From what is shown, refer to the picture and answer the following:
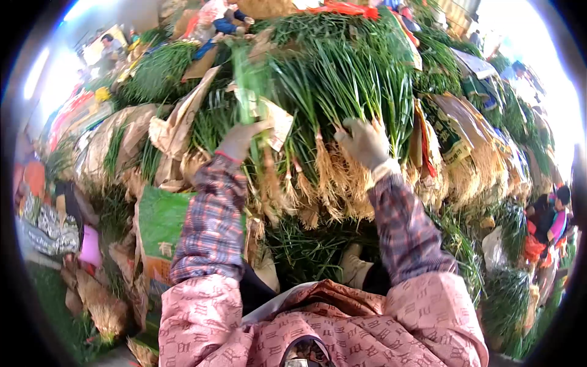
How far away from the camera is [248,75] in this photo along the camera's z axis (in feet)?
1.304

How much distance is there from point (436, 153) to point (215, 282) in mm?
812

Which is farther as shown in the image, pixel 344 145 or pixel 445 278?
pixel 344 145

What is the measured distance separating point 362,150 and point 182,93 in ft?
4.128

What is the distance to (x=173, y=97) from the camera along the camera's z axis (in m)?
0.968

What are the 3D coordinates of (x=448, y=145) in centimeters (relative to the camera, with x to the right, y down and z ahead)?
(73.4, -19.4, 70.7)

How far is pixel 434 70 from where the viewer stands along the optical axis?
0.857 m

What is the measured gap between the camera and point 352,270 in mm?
589

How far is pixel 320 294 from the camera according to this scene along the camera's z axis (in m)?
0.373

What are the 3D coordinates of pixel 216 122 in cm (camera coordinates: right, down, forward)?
(-33.7, -24.7, 67.2)

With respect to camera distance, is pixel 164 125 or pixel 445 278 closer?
pixel 445 278

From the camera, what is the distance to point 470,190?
0.615 metres

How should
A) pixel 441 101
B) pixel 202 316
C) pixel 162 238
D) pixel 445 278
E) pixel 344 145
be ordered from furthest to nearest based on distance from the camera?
pixel 441 101
pixel 162 238
pixel 344 145
pixel 445 278
pixel 202 316

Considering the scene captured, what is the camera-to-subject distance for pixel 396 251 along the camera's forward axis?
0.933 feet

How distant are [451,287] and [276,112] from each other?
1.970 feet

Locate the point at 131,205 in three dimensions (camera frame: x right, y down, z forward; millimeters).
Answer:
(-931, 117, 720)

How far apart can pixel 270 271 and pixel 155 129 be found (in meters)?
0.676

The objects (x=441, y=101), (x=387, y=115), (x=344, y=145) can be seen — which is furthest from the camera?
(x=441, y=101)

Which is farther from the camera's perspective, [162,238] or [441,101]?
[441,101]

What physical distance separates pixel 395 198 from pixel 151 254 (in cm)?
93.0

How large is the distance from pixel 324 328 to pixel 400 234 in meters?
0.208

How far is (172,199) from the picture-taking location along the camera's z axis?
1.888ft

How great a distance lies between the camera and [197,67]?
0.944 metres
